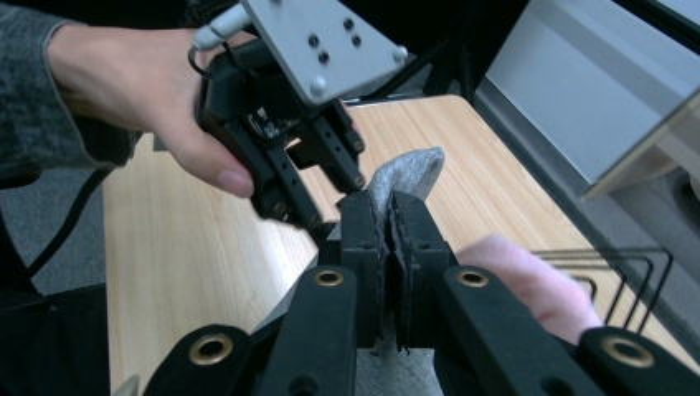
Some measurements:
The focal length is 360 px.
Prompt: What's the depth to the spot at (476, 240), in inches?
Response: 19 inches

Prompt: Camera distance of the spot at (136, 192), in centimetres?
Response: 43 centimetres

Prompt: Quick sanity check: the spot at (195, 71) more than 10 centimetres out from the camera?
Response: yes

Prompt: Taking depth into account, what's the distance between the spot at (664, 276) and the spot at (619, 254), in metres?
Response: 0.17 metres

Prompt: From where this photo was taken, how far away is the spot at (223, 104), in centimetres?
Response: 17 centimetres

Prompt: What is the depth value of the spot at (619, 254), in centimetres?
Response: 127 centimetres

